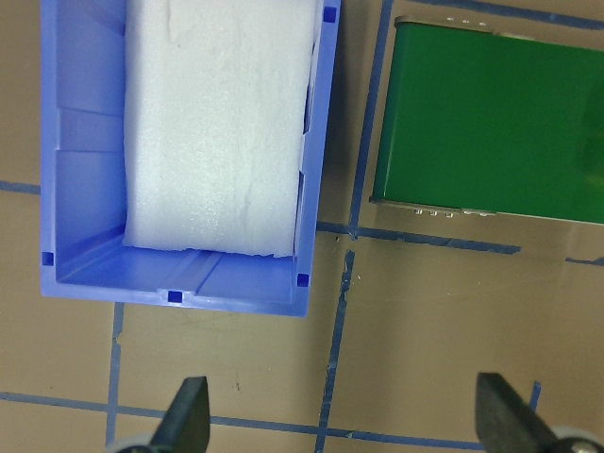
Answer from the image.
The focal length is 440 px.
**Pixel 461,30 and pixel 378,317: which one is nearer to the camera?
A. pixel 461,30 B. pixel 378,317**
A

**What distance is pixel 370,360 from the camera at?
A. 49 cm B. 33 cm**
A

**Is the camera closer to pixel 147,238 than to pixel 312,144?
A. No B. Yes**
A

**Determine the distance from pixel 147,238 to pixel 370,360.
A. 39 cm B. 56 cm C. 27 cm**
C

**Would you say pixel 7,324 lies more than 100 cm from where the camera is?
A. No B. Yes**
A

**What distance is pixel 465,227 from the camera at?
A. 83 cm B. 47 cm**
B

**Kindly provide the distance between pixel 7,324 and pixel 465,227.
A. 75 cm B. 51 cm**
B

